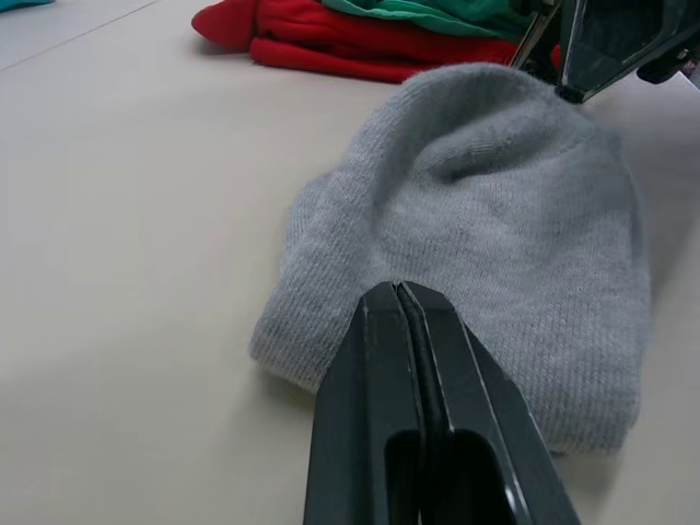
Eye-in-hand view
closer to viewer the surface at (511, 191) vs the surface at (611, 483): The surface at (611, 483)
closer to viewer the surface at (247, 56) vs the surface at (564, 213): The surface at (564, 213)
closer to viewer the surface at (631, 415) vs the surface at (545, 289): The surface at (631, 415)
the surface at (235, 491) z-depth: 0.084 m
Distance (the surface at (545, 289), the surface at (564, 213)): 0.029 m
est. distance the surface at (511, 191) to the surface at (235, 491): 0.107 m
